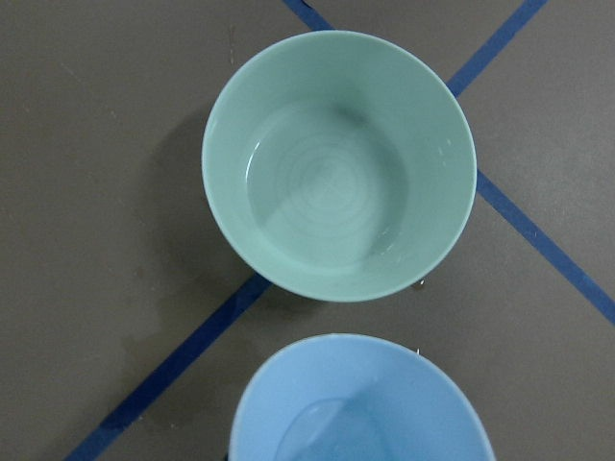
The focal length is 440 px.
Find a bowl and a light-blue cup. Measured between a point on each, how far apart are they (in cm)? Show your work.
Bowl: pixel (340, 158), depth: about 23.2 cm
Light-blue cup: pixel (336, 398), depth: about 17.7 cm
Gap in the image plane: about 10.4 cm
Depth gap = 23.2 - 17.7 = 5.5 cm
Distance = sqrt(gap in the image plane^2 + depth gap^2) = sqrt(10.4^2 + 5.5^2) = 11.8 cm
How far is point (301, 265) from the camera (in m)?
0.220
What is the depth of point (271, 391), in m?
0.156
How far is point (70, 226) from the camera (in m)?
0.220
